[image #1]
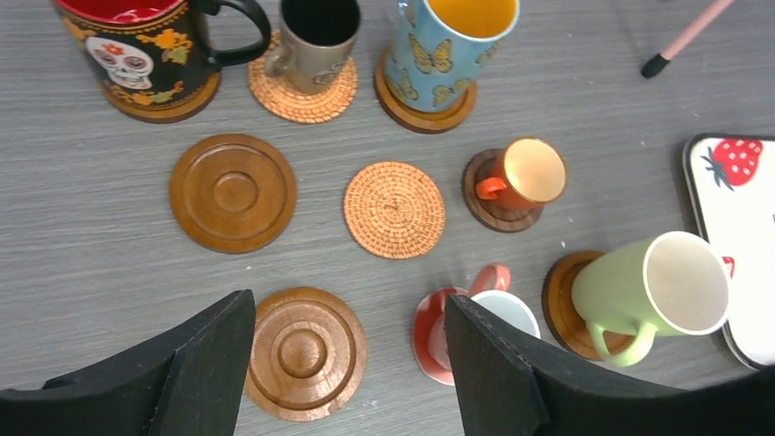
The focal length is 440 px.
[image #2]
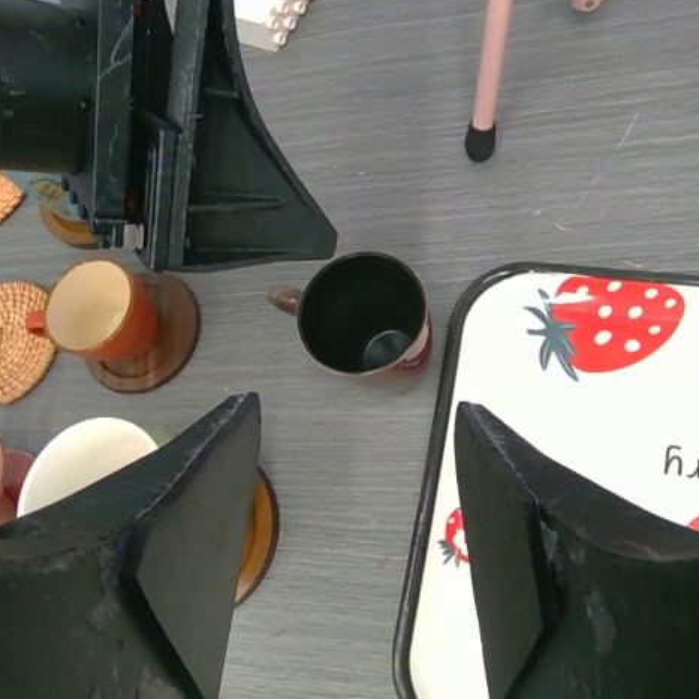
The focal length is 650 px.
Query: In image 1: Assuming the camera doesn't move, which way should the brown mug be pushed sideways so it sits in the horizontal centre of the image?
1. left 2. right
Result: 1
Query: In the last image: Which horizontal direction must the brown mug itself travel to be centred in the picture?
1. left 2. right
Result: 2
